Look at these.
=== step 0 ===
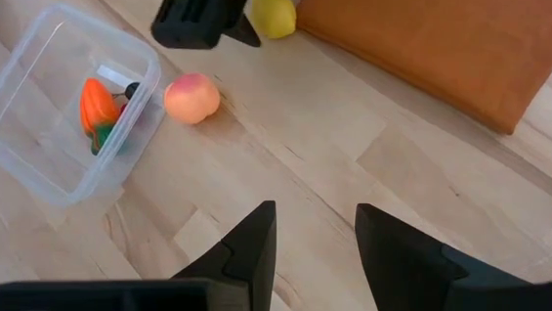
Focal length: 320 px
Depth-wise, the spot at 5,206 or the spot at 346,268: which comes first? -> I'd say the spot at 346,268.
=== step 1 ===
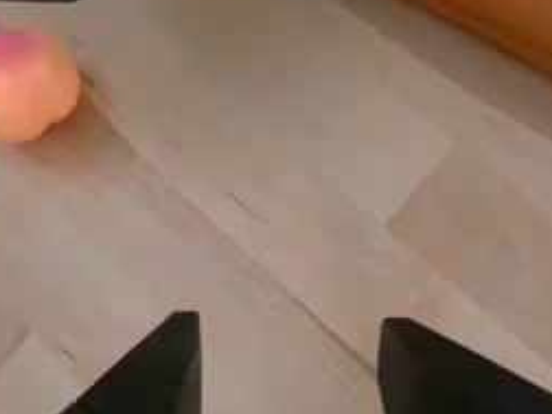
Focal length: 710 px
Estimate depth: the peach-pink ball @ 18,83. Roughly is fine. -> Its depth is about 12 inches.
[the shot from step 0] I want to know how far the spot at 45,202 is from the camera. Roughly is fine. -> It's 15 inches away.
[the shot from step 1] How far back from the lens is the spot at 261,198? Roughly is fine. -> Estimated at 12 inches.
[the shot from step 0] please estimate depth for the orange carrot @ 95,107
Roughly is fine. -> Maybe 13 inches.
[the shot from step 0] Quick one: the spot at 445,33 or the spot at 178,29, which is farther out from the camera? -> The spot at 445,33 is more distant.
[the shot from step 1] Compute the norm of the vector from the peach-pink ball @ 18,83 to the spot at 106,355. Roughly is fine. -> Straight line: 5 inches.
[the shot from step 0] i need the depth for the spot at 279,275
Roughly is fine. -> Roughly 12 inches.
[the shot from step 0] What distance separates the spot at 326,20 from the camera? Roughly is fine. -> Close to 13 inches.
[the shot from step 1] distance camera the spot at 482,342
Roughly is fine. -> The spot at 482,342 sits about 11 inches away.
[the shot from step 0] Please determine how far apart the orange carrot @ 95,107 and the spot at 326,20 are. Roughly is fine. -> About 10 inches apart.
